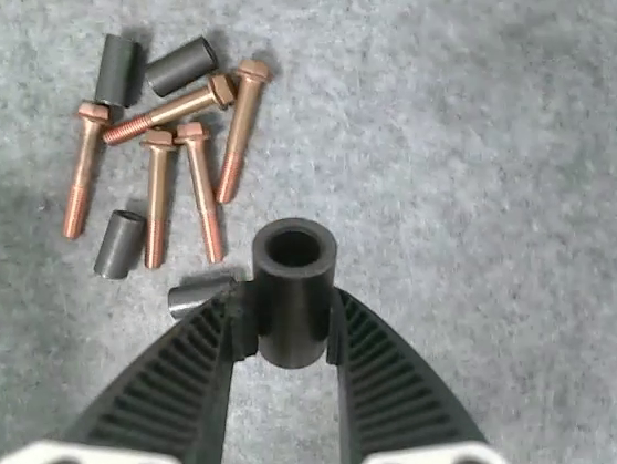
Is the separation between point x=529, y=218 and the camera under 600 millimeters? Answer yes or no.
yes

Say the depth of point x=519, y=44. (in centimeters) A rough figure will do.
Approximately 25 centimeters.

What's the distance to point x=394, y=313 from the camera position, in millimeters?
Somewhere near 271 millimeters.

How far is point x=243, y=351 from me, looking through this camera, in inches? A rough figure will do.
The depth is 5 inches.

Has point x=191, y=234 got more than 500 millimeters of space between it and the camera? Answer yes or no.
no

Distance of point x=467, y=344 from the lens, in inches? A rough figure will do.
11 inches or so.

